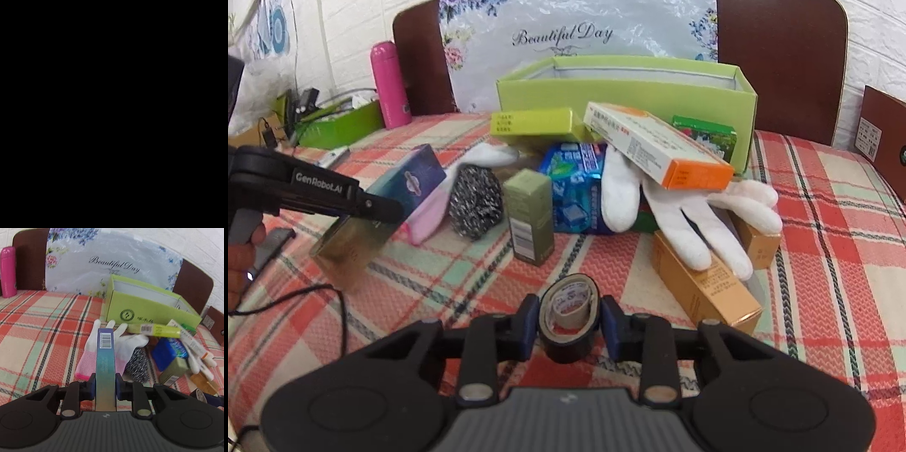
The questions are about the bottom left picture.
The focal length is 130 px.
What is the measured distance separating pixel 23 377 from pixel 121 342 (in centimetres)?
17.6

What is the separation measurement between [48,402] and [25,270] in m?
0.51

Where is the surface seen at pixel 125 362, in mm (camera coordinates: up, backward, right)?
(-36, -205, 22)

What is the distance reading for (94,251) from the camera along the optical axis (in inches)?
13.43

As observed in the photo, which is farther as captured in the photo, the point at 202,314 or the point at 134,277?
the point at 202,314

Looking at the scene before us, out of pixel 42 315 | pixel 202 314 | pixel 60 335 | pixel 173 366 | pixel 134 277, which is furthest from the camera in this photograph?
pixel 202 314

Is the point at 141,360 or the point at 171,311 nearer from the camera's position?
the point at 141,360

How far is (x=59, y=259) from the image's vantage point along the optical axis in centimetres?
34.5

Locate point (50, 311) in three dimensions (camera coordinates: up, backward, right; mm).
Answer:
(75, -304, -162)

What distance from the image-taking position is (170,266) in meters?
0.38

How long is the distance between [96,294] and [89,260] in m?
0.13

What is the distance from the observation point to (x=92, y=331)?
259mm

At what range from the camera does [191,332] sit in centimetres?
30.9

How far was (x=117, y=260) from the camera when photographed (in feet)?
1.20

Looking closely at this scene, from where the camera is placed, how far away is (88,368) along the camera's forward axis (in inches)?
7.92

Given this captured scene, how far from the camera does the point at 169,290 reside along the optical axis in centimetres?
43.8

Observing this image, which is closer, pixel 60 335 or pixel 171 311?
pixel 60 335

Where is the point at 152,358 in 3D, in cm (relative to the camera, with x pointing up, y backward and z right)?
(-3.9, -26.6, 8.8)

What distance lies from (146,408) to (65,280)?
460 millimetres

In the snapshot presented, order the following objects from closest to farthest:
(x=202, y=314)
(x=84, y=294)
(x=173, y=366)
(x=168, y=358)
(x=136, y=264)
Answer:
(x=173, y=366) → (x=168, y=358) → (x=136, y=264) → (x=84, y=294) → (x=202, y=314)

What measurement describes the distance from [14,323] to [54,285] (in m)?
0.23

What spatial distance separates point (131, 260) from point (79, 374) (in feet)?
1.26

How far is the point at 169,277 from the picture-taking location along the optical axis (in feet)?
1.32
